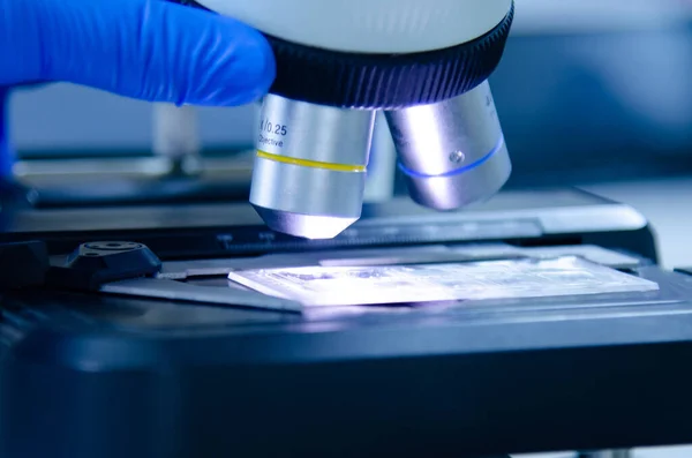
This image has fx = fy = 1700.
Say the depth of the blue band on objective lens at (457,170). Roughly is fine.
39 cm

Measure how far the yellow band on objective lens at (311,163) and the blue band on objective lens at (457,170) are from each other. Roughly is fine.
5 cm

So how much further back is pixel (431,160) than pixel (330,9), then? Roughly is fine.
5 cm

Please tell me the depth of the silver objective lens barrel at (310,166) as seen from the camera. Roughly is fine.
35 cm

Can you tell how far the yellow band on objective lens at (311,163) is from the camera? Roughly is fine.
35 cm

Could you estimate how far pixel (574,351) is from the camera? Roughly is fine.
34 cm

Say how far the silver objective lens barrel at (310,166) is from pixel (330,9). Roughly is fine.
4 cm

